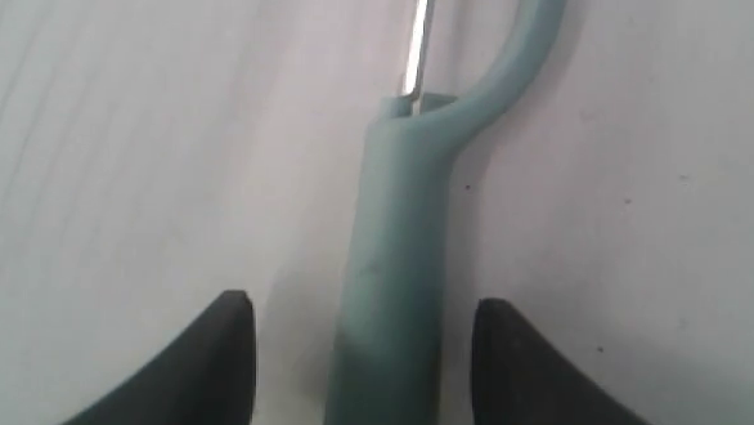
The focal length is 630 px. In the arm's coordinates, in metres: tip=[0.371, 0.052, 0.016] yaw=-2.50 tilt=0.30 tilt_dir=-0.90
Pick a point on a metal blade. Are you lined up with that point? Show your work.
Metal blade: at (420, 13)
Going straight down, the gripper lands at: (363, 348)
Gap right in the picture ≈ 0.010 m
Gap up in the picture ≈ 0.066 m
Picture right, in the arm's axes = (cos(yaw), sin(yaw)) = (cos(-2.50), sin(-2.50)) = (-0.801, -0.598)
Picture up, in the arm's axes = (-sin(yaw), cos(yaw)) = (0.598, -0.801)
Move = gap right · picture right + gap up · picture up = 0.010 · (-0.801, -0.598) + 0.066 · (0.598, -0.801) = (0.031, -0.059) m
Target = tip + move = (0.371, 0.052) + (0.031, -0.059) = (0.402, -0.007) m
Length of the move = √(0.031² + (-0.059)²) = 0.067 m
Lined up (within 0.02 m)? 0.067 ≥ 0.02, so no
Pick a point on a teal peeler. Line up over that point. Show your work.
Teal peeler: at (402, 282)
Going straight down, the gripper lands at: (363, 348)
Gap right in the picture ≈ 0.007 m
Gap up in the picture ≈ 0.013 m
Picture right, in the arm's axes = (cos(yaw), sin(yaw)) = (cos(-2.50), sin(-2.50)) = (-0.801, -0.598)
Picture up, in the arm's axes = (-sin(yaw), cos(yaw)) = (0.598, -0.801)
Move = gap right · picture right + gap up · picture up = 0.007 · (-0.801, -0.598) + 0.013 · (0.598, -0.801) = (0.002, -0.015) m
Target = tip + move = (0.371, 0.052) + (0.002, -0.015) = (0.373, 0.037) m
Length of the move = √(0.002² + (-0.015)²) = 0.015 m
Lined up before the move (within 0.02 m)? 0.015 < 0.02, so yes
